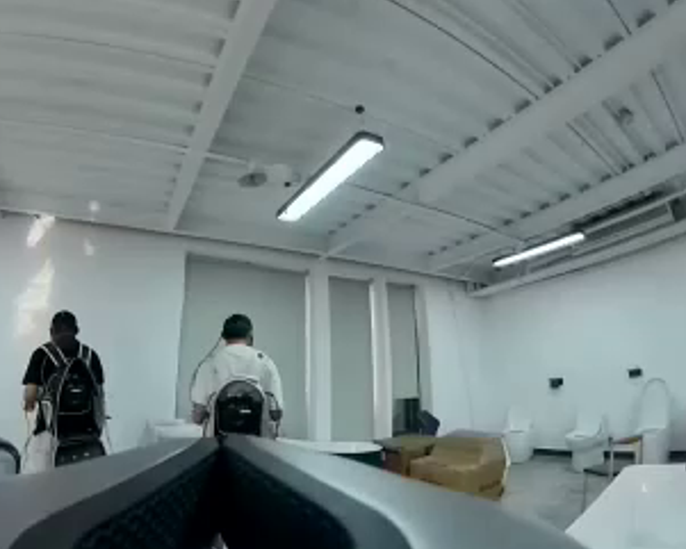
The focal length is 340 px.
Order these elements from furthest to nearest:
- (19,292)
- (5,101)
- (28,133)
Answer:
1. (19,292)
2. (28,133)
3. (5,101)

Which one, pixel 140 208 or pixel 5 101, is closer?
pixel 5 101

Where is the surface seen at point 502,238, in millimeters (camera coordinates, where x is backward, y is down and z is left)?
(-4334, -430, -1964)

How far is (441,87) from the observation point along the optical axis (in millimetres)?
2089

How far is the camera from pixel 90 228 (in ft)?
9.44

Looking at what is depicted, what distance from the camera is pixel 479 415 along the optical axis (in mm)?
5296

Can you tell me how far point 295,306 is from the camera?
13.805 ft

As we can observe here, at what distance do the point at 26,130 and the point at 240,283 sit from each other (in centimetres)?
270.1

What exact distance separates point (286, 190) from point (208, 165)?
0.79 m

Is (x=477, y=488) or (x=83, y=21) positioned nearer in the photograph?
(x=83, y=21)

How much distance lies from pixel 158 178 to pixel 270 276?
1.85m

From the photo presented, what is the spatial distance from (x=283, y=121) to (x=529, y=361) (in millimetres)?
4641

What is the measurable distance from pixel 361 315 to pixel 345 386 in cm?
97.5

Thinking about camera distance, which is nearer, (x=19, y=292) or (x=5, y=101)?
(x=5, y=101)

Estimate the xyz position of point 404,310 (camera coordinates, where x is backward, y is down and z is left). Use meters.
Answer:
(-5.309, 0.534, -0.916)

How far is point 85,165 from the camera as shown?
2.27 metres

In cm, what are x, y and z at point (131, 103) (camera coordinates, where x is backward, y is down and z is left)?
(-178.3, -113.8, 129.5)

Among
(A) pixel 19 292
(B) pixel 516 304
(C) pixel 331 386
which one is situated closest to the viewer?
(A) pixel 19 292

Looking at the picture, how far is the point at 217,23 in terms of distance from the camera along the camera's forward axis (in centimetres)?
140.8

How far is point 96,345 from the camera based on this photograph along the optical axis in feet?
8.71

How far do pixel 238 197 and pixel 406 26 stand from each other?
7.037 ft

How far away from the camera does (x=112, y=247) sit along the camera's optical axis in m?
2.98

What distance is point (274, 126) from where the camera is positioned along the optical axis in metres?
2.28
